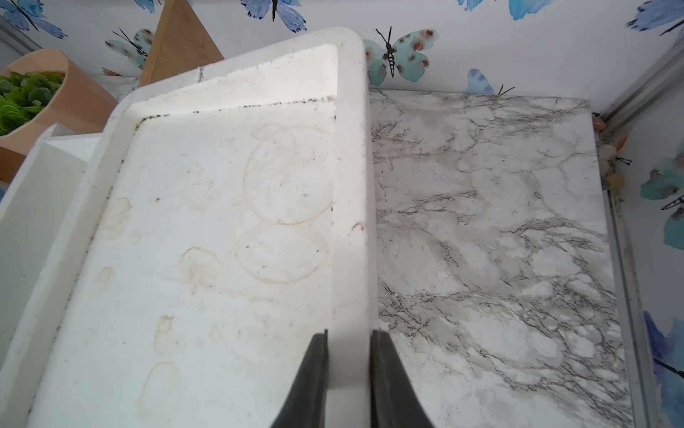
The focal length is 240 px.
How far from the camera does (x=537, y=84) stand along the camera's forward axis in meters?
0.391

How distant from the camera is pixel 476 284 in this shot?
0.329m

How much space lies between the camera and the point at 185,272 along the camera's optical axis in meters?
0.125

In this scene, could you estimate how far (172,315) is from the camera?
11.9 cm

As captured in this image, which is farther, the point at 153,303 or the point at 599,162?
the point at 599,162

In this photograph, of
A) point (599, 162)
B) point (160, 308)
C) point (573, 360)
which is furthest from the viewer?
point (599, 162)

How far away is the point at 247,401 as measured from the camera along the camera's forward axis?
9.9 cm

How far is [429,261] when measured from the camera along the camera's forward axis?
1.141 ft

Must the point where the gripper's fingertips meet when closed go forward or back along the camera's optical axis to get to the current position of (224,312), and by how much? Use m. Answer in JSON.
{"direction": "forward", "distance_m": 0.019}

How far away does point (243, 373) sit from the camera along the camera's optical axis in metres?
0.103

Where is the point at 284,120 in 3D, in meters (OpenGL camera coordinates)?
(-0.035, 0.051, -0.141)

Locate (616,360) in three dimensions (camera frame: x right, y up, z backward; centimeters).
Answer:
(32.3, -16.2, -28.1)

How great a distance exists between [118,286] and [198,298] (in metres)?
0.053

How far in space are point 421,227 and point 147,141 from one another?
0.332 meters

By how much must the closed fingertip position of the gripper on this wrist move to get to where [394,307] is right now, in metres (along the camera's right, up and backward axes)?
(0.068, -0.073, -0.241)

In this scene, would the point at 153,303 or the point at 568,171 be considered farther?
the point at 568,171

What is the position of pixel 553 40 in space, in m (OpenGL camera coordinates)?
(0.295, 0.224, -0.335)

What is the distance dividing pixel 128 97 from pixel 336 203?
179 mm

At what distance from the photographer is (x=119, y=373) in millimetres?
116

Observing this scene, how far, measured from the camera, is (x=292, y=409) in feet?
0.202

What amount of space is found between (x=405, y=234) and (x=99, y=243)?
32.8cm

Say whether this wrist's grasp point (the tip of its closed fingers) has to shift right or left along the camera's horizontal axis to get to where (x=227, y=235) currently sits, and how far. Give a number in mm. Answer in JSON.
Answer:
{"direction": "left", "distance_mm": 66}

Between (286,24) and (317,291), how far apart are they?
41.0 centimetres

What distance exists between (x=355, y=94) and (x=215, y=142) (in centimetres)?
9.6

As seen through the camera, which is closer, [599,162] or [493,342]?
[493,342]

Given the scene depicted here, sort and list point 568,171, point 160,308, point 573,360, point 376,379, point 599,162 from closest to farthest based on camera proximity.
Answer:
point 376,379 < point 160,308 < point 573,360 < point 568,171 < point 599,162

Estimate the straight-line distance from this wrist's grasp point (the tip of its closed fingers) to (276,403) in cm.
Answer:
3.7
